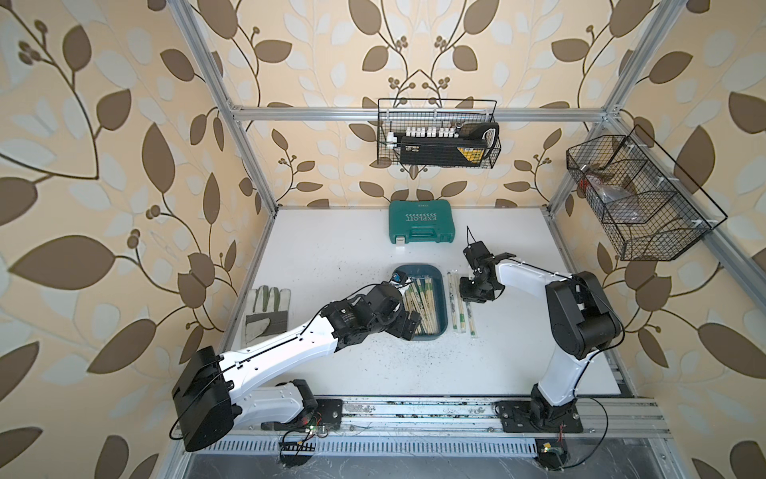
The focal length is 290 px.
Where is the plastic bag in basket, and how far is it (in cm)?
(620, 204), 71.2 cm
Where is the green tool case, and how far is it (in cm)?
(410, 220), 111.7 cm
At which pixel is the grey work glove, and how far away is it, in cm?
(266, 314), 93.4 cm
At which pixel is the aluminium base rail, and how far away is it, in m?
(387, 418), 0.766 m
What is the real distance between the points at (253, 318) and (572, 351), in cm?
86.0
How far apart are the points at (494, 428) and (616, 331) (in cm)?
41.6
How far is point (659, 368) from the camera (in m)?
0.768
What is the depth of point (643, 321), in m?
0.825
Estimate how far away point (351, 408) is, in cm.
76.9
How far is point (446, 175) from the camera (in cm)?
113.8
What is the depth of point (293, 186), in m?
1.180
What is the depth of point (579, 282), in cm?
54.7
